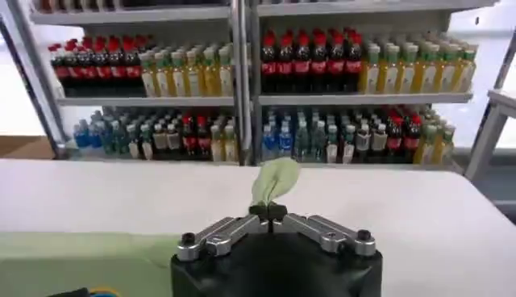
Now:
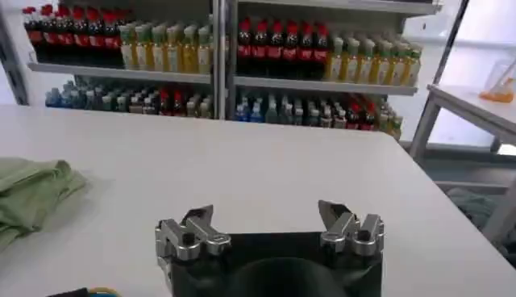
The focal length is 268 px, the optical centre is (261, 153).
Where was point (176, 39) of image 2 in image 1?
[197, 62]
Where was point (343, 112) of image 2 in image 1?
[383, 126]
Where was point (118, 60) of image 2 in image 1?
[140, 89]
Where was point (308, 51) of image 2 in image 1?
[340, 62]
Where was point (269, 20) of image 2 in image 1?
[294, 32]
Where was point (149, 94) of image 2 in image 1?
[172, 120]
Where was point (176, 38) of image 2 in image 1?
[196, 61]
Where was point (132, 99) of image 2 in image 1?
[156, 126]
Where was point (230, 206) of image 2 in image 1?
out of view
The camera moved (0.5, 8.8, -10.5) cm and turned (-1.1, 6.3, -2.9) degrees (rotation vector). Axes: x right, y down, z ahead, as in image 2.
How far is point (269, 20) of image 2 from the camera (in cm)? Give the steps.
In image 1: (294, 32)
Lens distortion: small
Without the rotation = (294, 32) rotated by (1.1, -6.3, 2.9) degrees = (271, 28)
Disparity in y = 28 - 20 = 8 px, too small to triangulate
Depth ~ 140.0 cm
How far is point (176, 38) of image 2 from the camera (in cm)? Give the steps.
In image 1: (196, 61)
Lens distortion: small
Without the rotation = (196, 61) rotated by (1.1, -6.3, 2.9) degrees = (168, 48)
Disparity in y = 48 - 38 = 10 px
Pixels from centre = 48 - 153 = -105 px
Depth = (focal length * move down - pixels from centre * move ahead) / disparity = (268 * 8.8 - (-105) * (-10.5)) / 10 = (2358.4 - 1102.5) / 10 = 1255.9 / 10 = 125.6 cm
